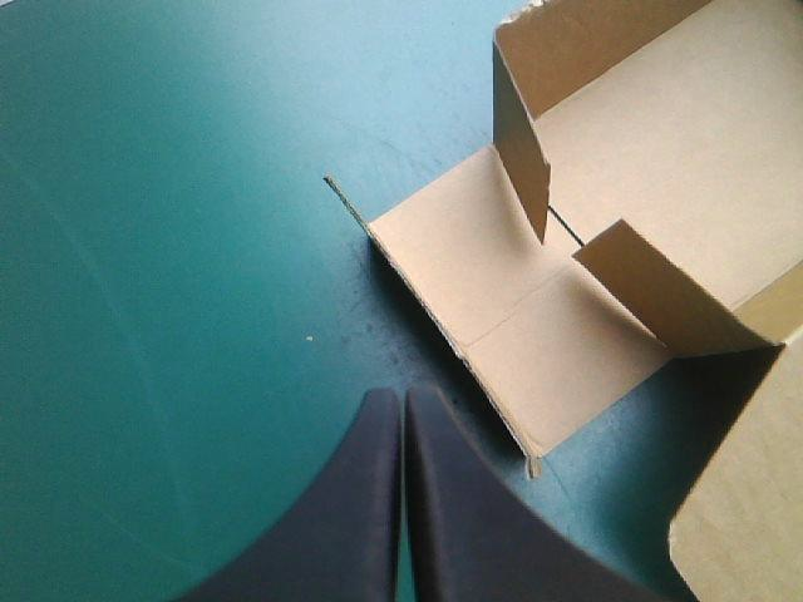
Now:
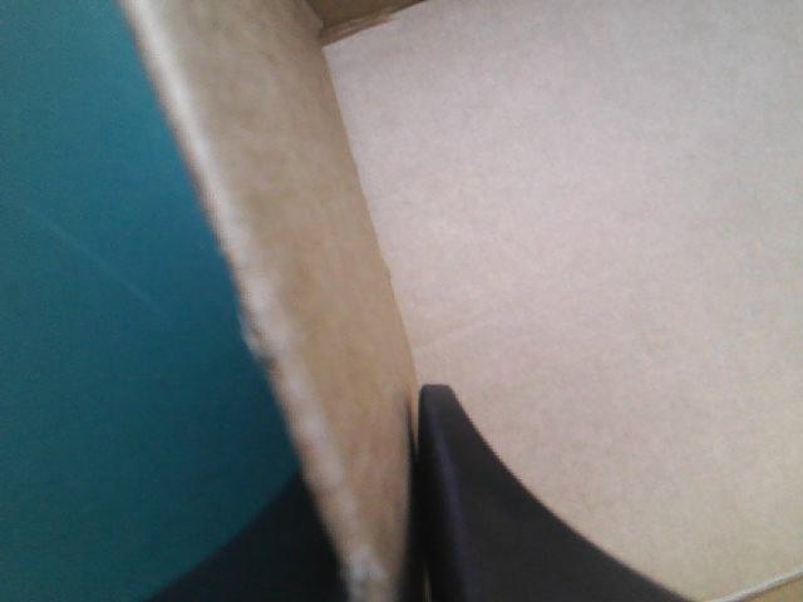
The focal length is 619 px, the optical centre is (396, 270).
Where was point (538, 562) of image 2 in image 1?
on the gripper
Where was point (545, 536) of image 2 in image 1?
on the gripper
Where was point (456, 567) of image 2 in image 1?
on the gripper
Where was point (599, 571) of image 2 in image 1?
on the gripper
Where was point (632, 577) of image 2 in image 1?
on the gripper
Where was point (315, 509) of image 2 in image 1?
on the gripper
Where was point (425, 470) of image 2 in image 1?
on the gripper
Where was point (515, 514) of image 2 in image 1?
on the gripper
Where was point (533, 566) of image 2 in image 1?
on the gripper
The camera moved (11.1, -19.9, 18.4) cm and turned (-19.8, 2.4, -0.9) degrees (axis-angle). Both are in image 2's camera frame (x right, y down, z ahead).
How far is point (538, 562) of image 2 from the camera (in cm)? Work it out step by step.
In image 1: it moves with the camera, so can't triangulate
Depth by eye ≈ 6.4 cm
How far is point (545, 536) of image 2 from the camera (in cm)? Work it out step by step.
In image 1: it moves with the camera, so can't triangulate
Depth by eye ≈ 7.0 cm
